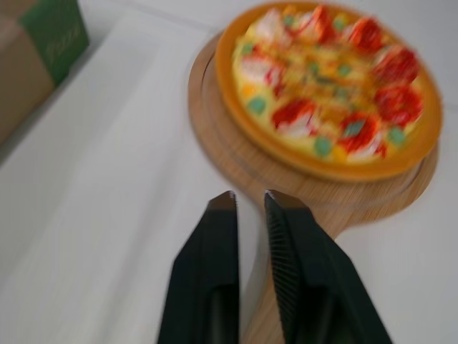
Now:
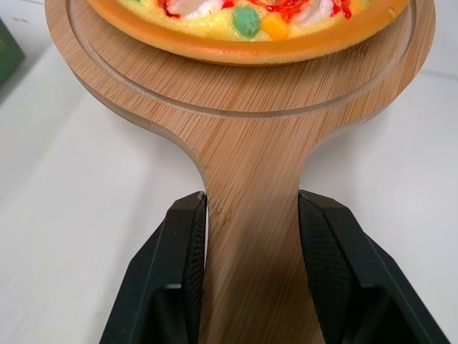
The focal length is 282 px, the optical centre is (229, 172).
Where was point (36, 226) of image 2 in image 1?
[99, 195]
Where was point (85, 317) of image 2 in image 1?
[141, 267]
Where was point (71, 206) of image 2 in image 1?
[127, 181]
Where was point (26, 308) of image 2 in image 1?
[96, 256]
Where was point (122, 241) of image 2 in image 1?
[168, 213]
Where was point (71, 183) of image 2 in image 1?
[127, 163]
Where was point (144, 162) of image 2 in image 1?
[186, 151]
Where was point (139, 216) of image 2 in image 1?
[182, 194]
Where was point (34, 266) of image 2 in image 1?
[100, 226]
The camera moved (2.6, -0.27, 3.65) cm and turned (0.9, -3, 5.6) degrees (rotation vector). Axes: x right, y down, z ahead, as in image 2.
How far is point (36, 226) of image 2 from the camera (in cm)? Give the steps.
Same point in image 1: (99, 195)
Lens distortion: small
With the camera's turn undone = (99, 195) rotated by (-0.9, 3, -5.6) degrees = (119, 211)
Shift in x = 119 - 36 = 83 px
Pixels from centre = 119 - 229 = -110 px
Depth = (focal length * move right - pixels from centre * move ahead) / shift = (282 * 2.6 - (-110) * 3.65) / 83 = (733.2 - (-401.5)) / 83 = 1134.7 / 83 = 13.7 cm
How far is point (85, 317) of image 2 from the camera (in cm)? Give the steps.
Same point in image 1: (141, 267)
Lens distortion: small
With the camera's turn undone = (141, 267) rotated by (-0.9, 3, -5.6) degrees = (166, 278)
Shift in x = 166 - 85 = 81 px
Pixels from centre = 166 - 229 = -63 px
Depth = (focal length * move right - pixels from centre * move ahead) / shift = (282 * 2.6 - (-63) * 3.65) / 81 = (733.2 - (-229.95)) / 81 = 963.15 / 81 = 11.9 cm
